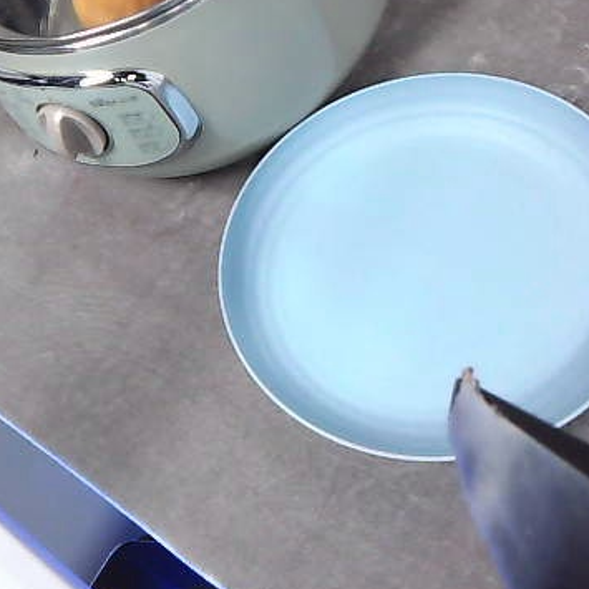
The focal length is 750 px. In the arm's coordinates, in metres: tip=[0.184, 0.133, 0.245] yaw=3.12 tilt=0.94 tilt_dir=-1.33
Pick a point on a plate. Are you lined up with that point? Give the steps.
Plate: pixel (447, 223)
Spot straight below the gripper: (369, 572)
Error right in the picture ≈ 0.059 m
Error up in the picture ≈ 0.159 m
Picture right, in the arm's axes = (cos(yaw), sin(yaw)) = (cos(3.12), sin(3.12)) = (-1.000, 0.022)
Picture up, in the arm's axes = (-sin(yaw), cos(yaw)) = (-0.022, -1.000)
Move = error right × picture right + error up × picture up = 0.059 × (-1.000, 0.022) + 0.159 × (-0.022, -1.000) = (-0.062, -0.158) m
Target = tip + move = (0.184, 0.133) + (-0.062, -0.158) = (0.122, -0.025) m
Length of the move = √((-0.062)² + (-0.158)²) = 0.170 m
Lined up (within 0.02 m)? 0.170 ≥ 0.02, so no
